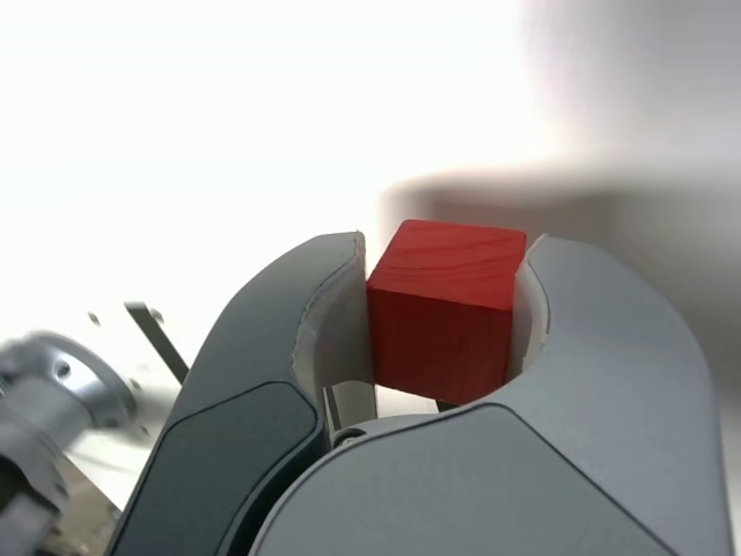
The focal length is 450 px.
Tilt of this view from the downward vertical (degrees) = 41
